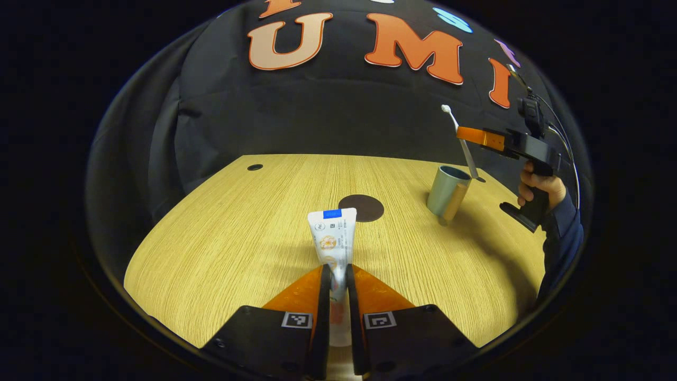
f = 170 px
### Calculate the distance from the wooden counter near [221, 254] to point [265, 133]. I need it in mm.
577

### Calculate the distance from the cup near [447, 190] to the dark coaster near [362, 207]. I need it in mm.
184

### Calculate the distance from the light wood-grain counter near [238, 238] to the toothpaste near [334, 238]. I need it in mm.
219

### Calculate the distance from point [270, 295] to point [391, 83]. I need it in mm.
734

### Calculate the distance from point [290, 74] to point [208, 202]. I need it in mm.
548

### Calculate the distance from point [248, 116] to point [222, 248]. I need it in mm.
592

